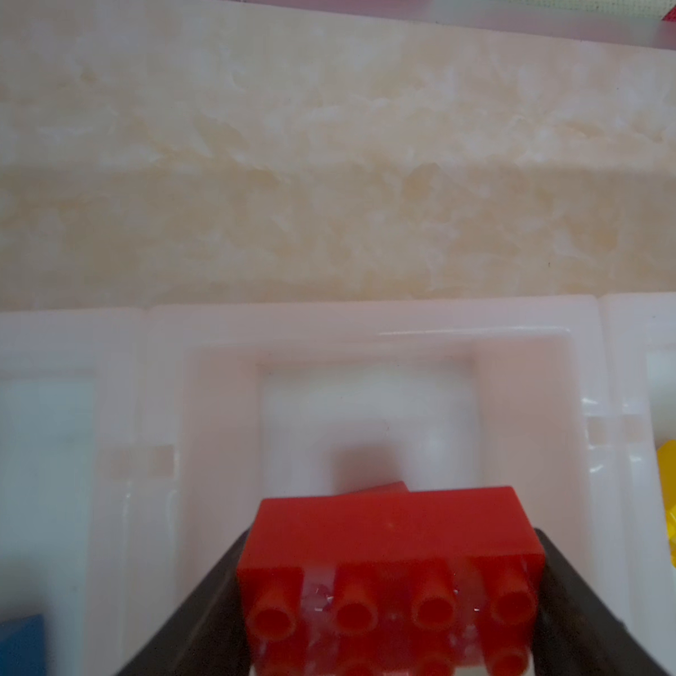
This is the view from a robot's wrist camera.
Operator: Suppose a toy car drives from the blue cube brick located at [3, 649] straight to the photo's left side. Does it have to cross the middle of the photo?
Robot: No
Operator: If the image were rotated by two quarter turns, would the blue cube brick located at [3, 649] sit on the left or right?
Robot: Right
